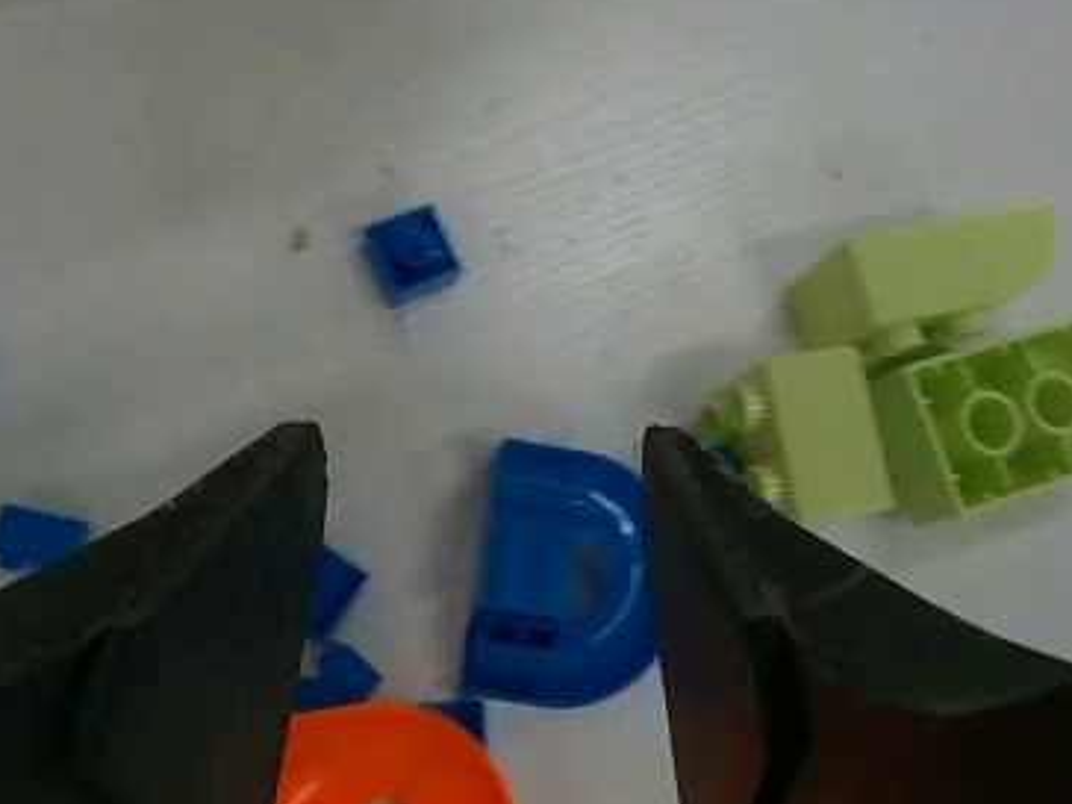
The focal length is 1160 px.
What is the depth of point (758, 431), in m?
0.22
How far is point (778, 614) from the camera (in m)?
0.09
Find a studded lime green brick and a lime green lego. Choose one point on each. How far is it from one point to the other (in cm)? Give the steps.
Studded lime green brick: at (793, 419), depth ≈ 21.6 cm
Lime green lego: at (991, 425), depth ≈ 23.6 cm
Difference across the image ≈ 4.5 cm
Depth difference = 23.6 - 21.6 = 2.0 cm
Distance = √(difference across the image² + depth difference²) = √(4.5² + 2.0²) = 4.9 cm
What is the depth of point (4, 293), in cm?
22.7
